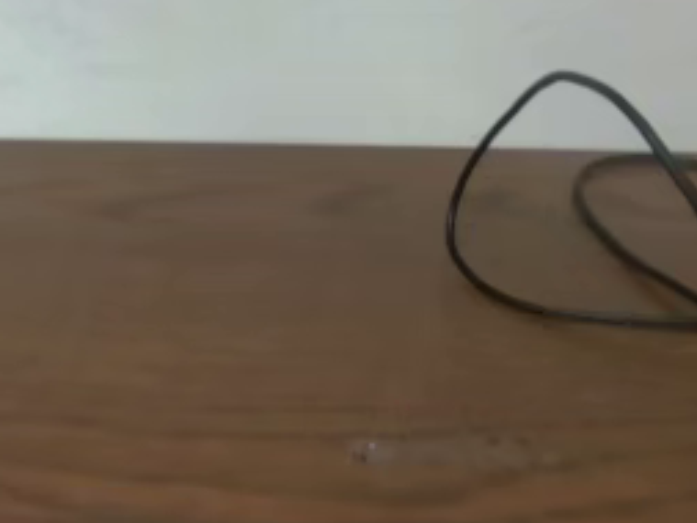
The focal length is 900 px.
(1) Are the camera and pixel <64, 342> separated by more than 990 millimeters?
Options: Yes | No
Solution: No
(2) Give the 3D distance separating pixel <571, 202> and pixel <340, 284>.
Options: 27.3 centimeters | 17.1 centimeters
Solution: 17.1 centimeters
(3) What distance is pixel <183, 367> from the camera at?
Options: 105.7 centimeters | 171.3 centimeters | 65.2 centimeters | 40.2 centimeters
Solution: 40.2 centimeters
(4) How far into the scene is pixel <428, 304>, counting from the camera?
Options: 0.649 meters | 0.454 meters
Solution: 0.454 meters
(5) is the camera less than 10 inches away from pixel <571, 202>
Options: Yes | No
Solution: No
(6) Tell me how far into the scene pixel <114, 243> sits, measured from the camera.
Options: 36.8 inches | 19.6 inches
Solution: 19.6 inches
